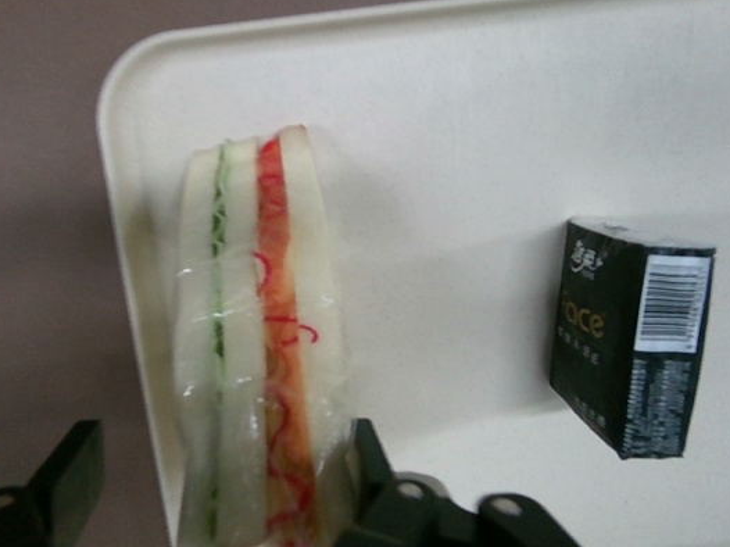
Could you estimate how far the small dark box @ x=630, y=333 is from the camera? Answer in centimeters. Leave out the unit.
18.1
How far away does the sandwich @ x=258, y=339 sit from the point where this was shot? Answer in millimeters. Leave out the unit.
160
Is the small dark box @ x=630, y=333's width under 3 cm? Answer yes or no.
No
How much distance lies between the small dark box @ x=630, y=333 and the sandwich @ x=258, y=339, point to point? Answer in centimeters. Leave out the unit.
12.6
